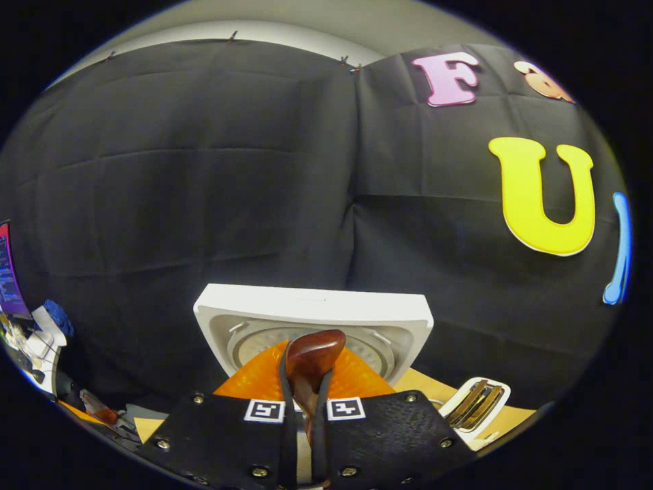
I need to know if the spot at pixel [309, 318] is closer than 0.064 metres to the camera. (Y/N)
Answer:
N.
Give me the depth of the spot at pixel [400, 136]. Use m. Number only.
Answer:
0.565
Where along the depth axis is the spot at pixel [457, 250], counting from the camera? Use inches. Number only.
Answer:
20.3
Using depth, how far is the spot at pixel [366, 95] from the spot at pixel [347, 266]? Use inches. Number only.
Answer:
27.2
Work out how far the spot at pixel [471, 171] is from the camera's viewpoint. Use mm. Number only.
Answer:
477
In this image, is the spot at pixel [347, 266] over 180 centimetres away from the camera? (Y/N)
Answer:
N.
